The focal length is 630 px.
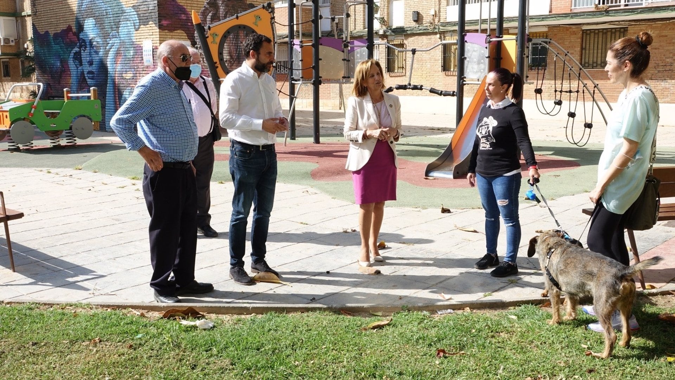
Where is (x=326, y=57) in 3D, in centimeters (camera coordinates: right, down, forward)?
(-28, -348, 1669)

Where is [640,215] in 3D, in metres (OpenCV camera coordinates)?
(2.00, 0.17, 4.19)

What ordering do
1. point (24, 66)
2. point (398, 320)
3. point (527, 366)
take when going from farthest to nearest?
1. point (24, 66)
2. point (398, 320)
3. point (527, 366)

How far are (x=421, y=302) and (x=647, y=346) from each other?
5.16 feet

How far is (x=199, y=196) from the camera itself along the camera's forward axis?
7035 mm

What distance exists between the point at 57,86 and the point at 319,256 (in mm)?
20710

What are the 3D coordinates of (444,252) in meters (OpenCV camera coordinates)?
(1.05, 0.61, 6.25)

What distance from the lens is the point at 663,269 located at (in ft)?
18.3

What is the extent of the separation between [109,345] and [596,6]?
26.1 metres

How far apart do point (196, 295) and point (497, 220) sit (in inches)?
106

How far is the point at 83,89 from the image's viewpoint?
888 inches

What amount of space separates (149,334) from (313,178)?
6827mm

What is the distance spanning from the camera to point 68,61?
22.9 m

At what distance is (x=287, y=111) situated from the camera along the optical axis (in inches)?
1237

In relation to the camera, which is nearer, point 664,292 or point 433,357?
point 433,357

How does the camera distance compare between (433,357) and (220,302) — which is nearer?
(433,357)

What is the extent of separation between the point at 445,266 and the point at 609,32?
23.6 m

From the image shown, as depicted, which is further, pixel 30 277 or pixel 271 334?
pixel 30 277

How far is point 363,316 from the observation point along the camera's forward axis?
15.3 ft

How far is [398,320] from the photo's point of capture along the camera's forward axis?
443 centimetres

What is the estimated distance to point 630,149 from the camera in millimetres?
3920

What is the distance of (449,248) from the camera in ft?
20.9

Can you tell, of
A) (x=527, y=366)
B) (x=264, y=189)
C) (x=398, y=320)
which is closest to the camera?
(x=527, y=366)
